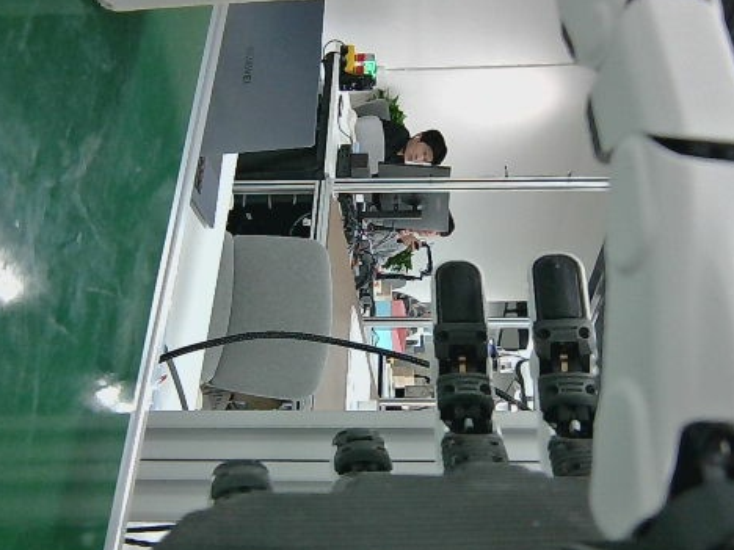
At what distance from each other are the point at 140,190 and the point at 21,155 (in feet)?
0.31

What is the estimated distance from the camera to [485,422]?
0.22m

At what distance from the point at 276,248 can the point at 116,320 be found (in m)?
1.55

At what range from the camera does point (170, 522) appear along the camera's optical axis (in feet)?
1.37

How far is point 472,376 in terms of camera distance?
0.732 ft

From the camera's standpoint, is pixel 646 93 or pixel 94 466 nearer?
pixel 646 93

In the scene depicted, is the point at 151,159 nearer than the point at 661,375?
No

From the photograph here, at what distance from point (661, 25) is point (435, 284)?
0.15m

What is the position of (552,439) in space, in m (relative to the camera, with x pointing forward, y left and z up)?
(0.213, -0.055, -0.049)

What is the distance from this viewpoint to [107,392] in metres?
0.27

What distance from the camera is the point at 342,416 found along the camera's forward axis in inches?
16.90

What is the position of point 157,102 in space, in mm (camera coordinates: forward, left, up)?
(314, 89, 74)

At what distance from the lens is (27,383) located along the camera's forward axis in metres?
0.21

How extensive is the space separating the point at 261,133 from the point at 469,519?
0.99 meters

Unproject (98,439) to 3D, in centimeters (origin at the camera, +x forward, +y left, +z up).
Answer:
(25.8, 9.4, -5.8)

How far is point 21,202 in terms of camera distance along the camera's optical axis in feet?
0.66

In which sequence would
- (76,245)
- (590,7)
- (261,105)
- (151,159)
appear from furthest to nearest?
(261,105) > (151,159) > (76,245) > (590,7)

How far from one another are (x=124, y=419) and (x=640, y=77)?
0.24 m

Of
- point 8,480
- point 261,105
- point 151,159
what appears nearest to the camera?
point 8,480

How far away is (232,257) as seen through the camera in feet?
5.86

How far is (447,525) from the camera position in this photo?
10.5cm

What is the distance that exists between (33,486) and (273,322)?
1578 mm

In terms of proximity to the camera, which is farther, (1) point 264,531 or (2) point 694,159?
(1) point 264,531
